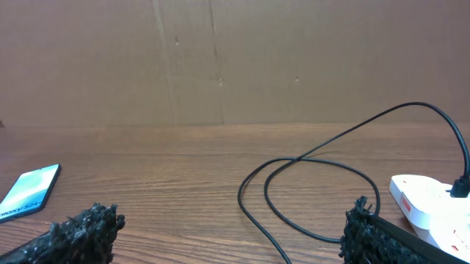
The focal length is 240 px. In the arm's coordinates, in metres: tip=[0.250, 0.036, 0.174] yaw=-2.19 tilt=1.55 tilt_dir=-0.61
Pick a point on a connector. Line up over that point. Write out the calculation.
Connector: at (460, 188)
Where the gripper would land: below the image
Gap right in the image ≈ 0.236 m
Gap up in the image ≈ 0.136 m
Image right, in the arm's axes = (cos(yaw), sin(yaw)) = (cos(-2.19), sin(-2.19)) = (-0.580, -0.814)
Image up, in the arm's axes = (-sin(yaw), cos(yaw)) = (0.814, -0.580)
Move = gap right × image right + gap up × image up = 0.236 × (-0.580, -0.814) + 0.136 × (0.814, -0.580) = (-0.026, -0.271) m
Target = tip + move = (0.250, 0.036) + (-0.026, -0.271) = (0.224, -0.235) m
Distance to move = √((-0.026)² + (-0.271)²) = 0.272 m
Lined up to begin with (within 0.02 m)? 0.272 ≥ 0.02, so no
